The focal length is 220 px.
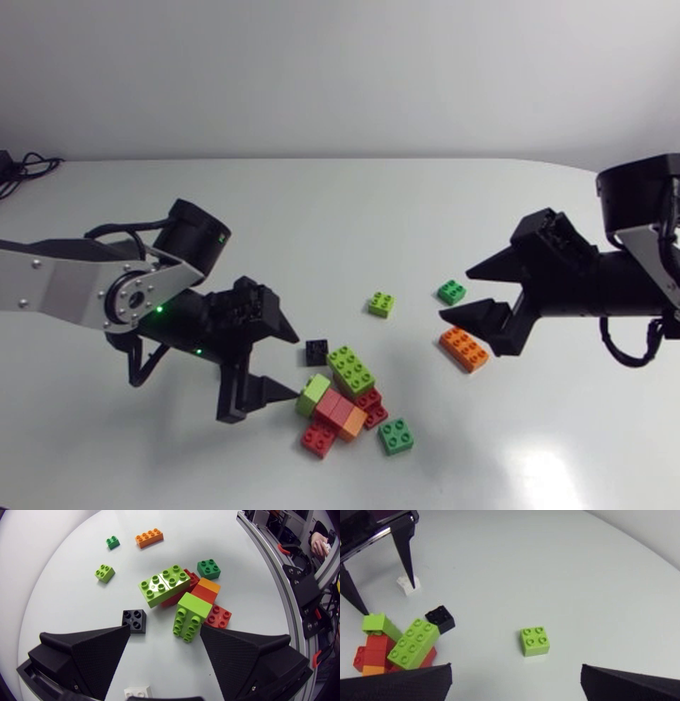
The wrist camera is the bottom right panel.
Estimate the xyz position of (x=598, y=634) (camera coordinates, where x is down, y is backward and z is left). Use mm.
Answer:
(42, -295, -130)

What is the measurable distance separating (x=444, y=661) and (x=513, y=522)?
0.418 metres

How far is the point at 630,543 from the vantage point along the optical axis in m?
0.521

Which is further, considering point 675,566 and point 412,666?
point 675,566

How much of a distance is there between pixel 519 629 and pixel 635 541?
481 mm

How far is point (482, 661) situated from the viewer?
259 mm

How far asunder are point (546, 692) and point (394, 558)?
405mm

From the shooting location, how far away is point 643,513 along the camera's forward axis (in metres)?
0.505

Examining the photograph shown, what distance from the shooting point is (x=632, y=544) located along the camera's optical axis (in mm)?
518

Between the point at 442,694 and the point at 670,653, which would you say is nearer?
the point at 442,694

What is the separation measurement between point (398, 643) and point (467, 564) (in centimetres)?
22.7

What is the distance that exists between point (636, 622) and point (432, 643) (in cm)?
31.1

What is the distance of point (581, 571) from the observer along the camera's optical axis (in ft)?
1.315

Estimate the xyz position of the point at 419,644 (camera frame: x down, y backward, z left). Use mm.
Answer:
(41, -216, 98)

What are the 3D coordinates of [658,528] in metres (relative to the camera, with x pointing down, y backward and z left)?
(-0.231, -0.486, -0.425)

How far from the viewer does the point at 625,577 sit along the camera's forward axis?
1.314 ft

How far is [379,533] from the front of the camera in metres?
0.220

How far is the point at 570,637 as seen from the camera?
29.0 cm

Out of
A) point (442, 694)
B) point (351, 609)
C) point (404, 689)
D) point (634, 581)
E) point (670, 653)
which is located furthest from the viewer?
point (634, 581)

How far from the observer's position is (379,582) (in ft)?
1.176

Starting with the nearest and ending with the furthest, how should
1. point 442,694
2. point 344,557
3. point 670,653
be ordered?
point 442,694 < point 344,557 < point 670,653

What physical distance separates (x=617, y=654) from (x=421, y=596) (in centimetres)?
31.6

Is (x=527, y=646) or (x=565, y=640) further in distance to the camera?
(x=565, y=640)
